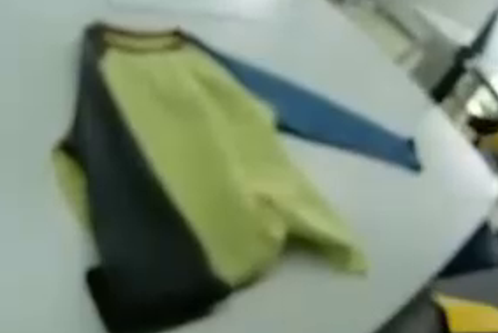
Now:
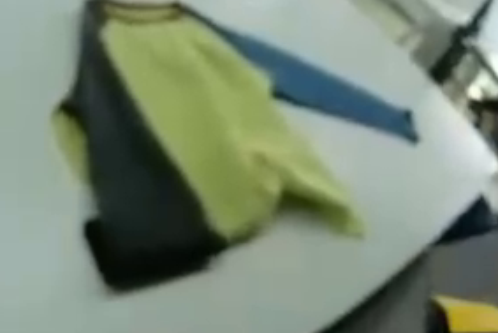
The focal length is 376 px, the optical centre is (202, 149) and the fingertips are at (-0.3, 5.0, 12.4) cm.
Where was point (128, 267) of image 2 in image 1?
[131, 315]
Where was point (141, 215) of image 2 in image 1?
[143, 262]
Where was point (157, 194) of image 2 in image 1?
[159, 239]
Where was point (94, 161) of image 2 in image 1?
[94, 204]
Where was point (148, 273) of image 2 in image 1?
[151, 322]
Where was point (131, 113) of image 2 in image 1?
[131, 151]
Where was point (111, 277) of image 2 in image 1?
[114, 326]
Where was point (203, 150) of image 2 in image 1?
[205, 191]
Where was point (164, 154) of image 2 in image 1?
[165, 195]
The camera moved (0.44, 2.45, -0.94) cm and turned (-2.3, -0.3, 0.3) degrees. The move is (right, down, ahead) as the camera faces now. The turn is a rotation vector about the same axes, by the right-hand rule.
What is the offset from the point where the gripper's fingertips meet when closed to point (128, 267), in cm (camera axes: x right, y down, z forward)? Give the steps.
Match in image 1: (131, 315)
Lens distortion: too large to triangulate
Depth by eye ≈ 25.8 cm
Right of the camera ≈ -5.4 cm
Down from the camera ≈ 8.5 cm
Offset = (right, down, depth) - fingertips = (-5.4, 8.5, 25.8) - (-0.3, 5.0, 12.4) = (-5.1, 3.5, 13.4) cm
Between the fingers? no
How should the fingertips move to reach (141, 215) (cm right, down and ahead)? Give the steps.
Match in image 1: (143, 262)
Lens distortion: too large to triangulate
Depth by eye ≈ 28.3 cm
Right of the camera ≈ -4.7 cm
Down from the camera ≈ 5.1 cm
Offset = (right, down, depth) - fingertips = (-4.7, 5.1, 28.3) - (-0.3, 5.0, 12.4) = (-4.4, 0.1, 15.9) cm
Between the fingers? no
